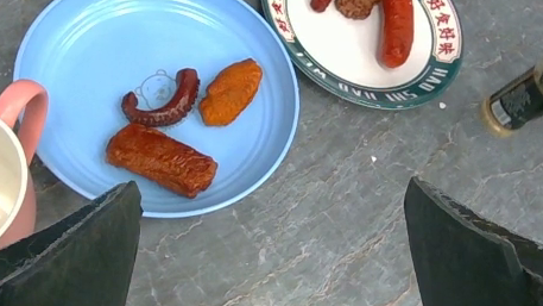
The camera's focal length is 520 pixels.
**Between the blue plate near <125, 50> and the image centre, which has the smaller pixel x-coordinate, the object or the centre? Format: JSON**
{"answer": "the object"}

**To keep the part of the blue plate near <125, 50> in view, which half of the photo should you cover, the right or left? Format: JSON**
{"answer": "right"}

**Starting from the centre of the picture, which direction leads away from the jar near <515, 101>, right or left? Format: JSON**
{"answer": "left"}

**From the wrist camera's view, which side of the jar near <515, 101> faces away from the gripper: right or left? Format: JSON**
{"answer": "right"}

